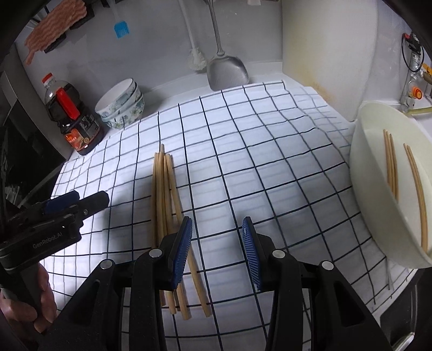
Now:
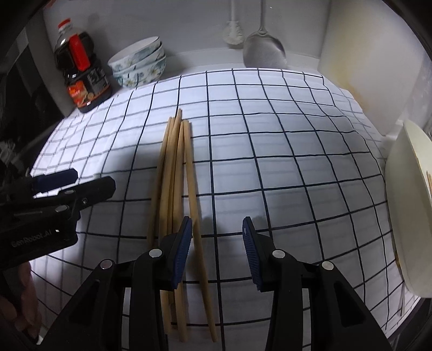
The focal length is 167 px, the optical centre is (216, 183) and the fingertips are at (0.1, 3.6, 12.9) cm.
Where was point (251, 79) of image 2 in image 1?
[217, 103]
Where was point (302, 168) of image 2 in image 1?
[263, 175]
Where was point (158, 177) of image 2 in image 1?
[153, 202]
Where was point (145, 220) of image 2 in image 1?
[149, 236]
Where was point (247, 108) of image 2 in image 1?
[215, 132]
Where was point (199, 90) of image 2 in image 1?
[175, 123]
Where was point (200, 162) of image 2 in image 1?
[181, 187]
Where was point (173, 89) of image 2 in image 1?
[154, 126]
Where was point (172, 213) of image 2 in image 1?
[166, 228]
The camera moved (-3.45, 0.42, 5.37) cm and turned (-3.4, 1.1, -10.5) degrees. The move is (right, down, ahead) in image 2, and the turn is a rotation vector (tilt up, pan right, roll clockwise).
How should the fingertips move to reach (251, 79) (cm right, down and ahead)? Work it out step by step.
Match in image 1: (217, 103)
Lens distortion: too large to triangulate
Depth ≈ 24.6 cm
Right of the camera ≈ 6.0 cm
Down from the camera ≈ -18.3 cm
Offset = (right, down, depth) - fingertips = (6.0, -18.3, 24.6) - (0.1, 3.6, 12.9) = (5.9, -21.9, 11.7) cm
If I closed now, would that point be between the fingertips? no
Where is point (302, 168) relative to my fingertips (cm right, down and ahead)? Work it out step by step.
Match in image 1: (263, 175)
Lens distortion: too large to triangulate
Depth ≈ 16.5 cm
Right of the camera ≈ 9.4 cm
Down from the camera ≈ -1.7 cm
Offset = (right, down, depth) - fingertips = (9.4, -1.7, 16.5) - (0.1, 3.6, 12.9) = (9.3, -5.3, 3.6) cm
If I closed now, would that point be between the fingertips? no
